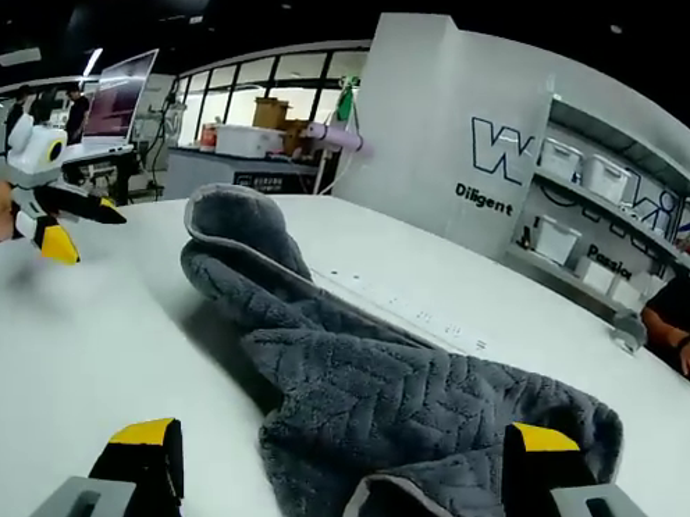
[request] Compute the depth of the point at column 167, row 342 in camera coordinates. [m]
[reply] 0.21m
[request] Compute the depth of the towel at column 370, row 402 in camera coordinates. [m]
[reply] 0.15m
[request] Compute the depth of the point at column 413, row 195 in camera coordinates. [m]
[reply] 2.75m
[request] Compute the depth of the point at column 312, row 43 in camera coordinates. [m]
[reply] 3.45m
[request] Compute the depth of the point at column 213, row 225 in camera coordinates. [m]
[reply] 0.24m
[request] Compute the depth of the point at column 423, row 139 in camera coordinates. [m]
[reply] 2.61m
